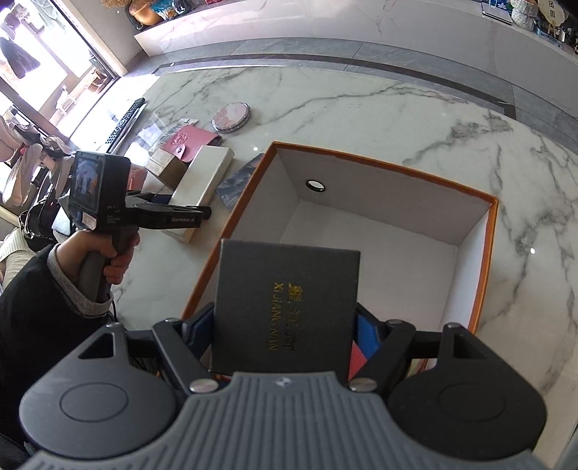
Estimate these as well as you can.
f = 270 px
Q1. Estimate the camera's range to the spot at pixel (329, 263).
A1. About 11.5 centimetres.

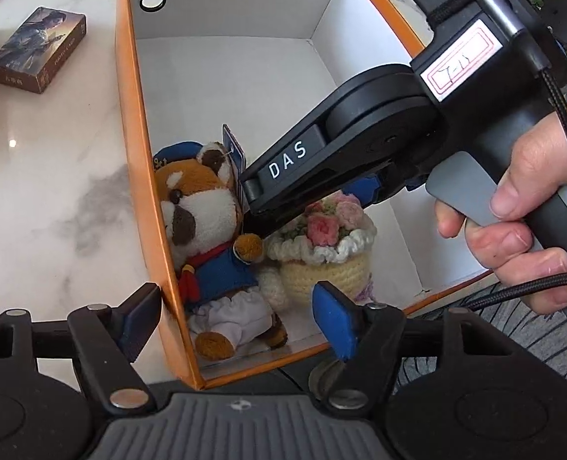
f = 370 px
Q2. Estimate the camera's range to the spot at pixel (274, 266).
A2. About 20.1 centimetres.

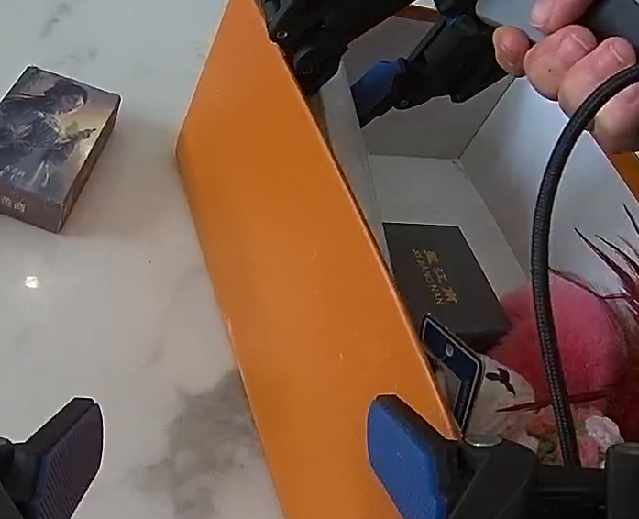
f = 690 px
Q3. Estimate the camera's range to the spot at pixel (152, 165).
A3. About 35.0 centimetres.

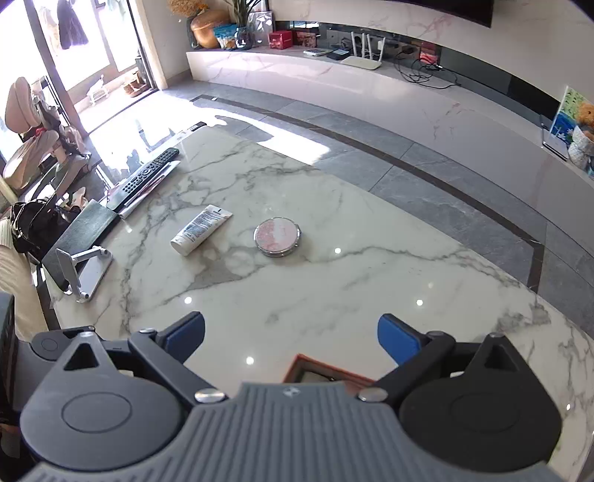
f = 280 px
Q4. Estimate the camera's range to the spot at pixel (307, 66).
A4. About 130.7 centimetres.

